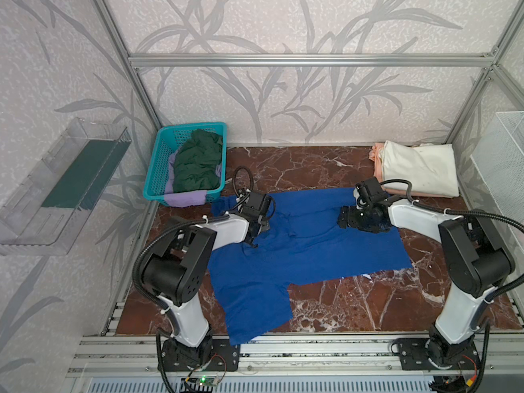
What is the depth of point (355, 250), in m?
0.939
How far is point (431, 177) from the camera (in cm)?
107.8
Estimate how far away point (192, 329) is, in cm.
60.0
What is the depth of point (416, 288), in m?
0.865
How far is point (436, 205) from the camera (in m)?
1.058
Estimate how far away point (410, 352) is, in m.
0.750
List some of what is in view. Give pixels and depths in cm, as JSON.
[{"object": "green circuit board", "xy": [190, 385], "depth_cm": 73.7}, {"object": "horizontal aluminium frame bar", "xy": [462, 60], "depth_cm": 96.6}, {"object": "teal plastic laundry basket", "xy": [167, 138], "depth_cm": 117.7}, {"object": "purple t shirt", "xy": [182, 199], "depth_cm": 94.3}, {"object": "dark green t shirt", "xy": [197, 162], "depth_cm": 108.7}]
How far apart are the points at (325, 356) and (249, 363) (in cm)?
19.3
